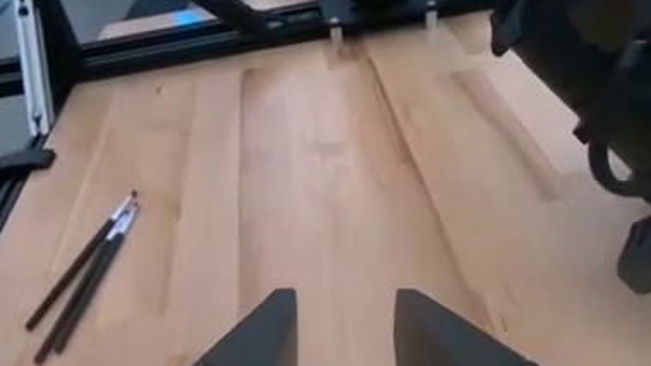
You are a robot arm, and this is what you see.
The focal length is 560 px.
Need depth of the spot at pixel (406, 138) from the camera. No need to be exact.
0.46 metres
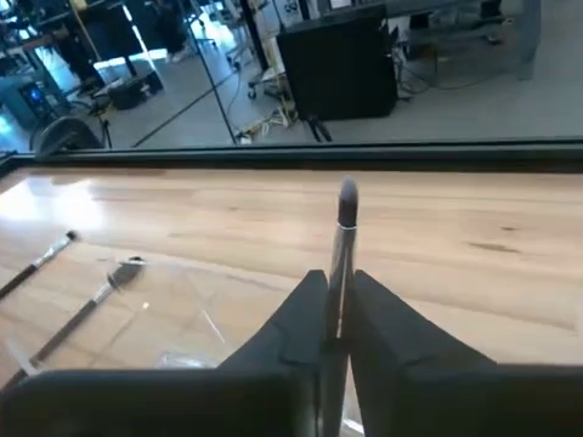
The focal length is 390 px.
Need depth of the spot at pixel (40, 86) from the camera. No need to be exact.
4.00 metres
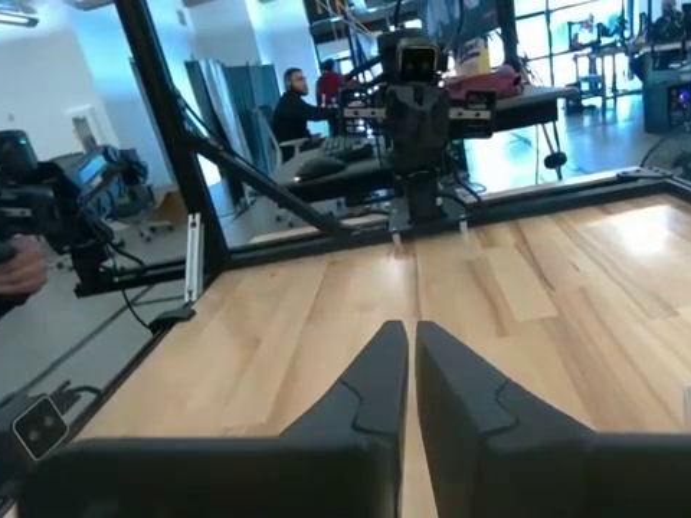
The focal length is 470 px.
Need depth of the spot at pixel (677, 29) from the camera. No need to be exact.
3.83 metres
